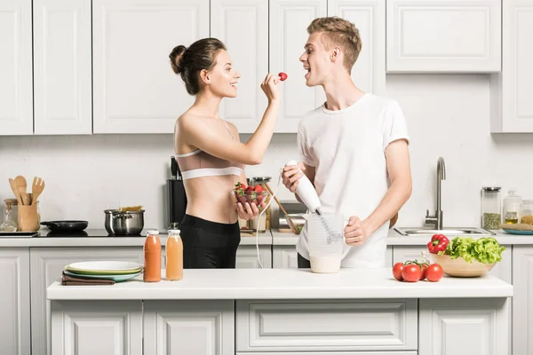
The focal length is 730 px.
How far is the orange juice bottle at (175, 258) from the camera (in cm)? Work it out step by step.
Edges: (174, 229), (174, 280)
Actual span ≈ 17.2 cm
Span in pixels = 280 - 229 = 51 px
Depth = focal length × actual span / span in pixels = 730 × 17.2 / 51 = 246.2 cm
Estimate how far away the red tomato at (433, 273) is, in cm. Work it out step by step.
Edges: (424, 272), (443, 272)
Actual span ≈ 6.5 cm
Span in pixels = 443 - 424 = 19 px
Depth = focal length × actual span / span in pixels = 730 × 6.5 / 19 = 249.7 cm
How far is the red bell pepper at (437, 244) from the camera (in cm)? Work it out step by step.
Edges: (427, 244), (448, 244)
Actual span ≈ 7.3 cm
Span in pixels = 448 - 427 = 21 px
Depth = focal length × actual span / span in pixels = 730 × 7.3 / 21 = 253.8 cm
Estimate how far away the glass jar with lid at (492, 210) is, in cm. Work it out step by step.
Edges: (491, 186), (491, 229)
Actual span ≈ 26.9 cm
Span in pixels = 229 - 186 = 43 px
Depth = focal length × actual span / span in pixels = 730 × 26.9 / 43 = 456.7 cm
